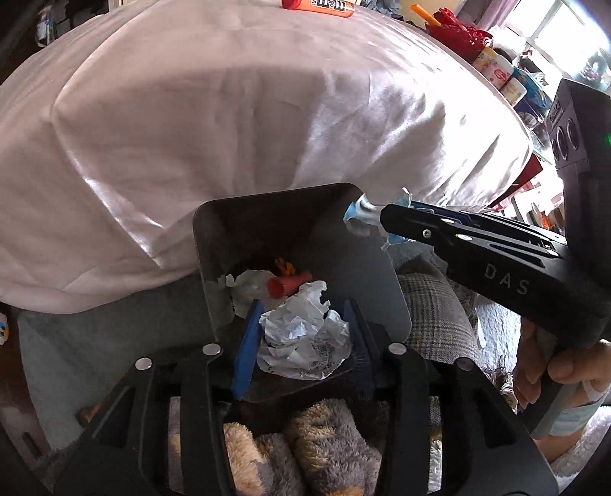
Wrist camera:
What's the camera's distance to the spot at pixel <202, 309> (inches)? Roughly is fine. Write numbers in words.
Fourteen inches.
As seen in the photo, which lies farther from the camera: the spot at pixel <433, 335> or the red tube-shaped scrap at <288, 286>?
The red tube-shaped scrap at <288, 286>.
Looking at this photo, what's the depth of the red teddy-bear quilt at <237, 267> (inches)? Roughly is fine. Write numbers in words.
Not in this picture.
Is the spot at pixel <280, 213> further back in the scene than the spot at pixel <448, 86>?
Yep.
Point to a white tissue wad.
<248, 286>
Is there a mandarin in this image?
Nope.
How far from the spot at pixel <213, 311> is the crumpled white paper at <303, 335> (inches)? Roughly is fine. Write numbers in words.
Five inches.
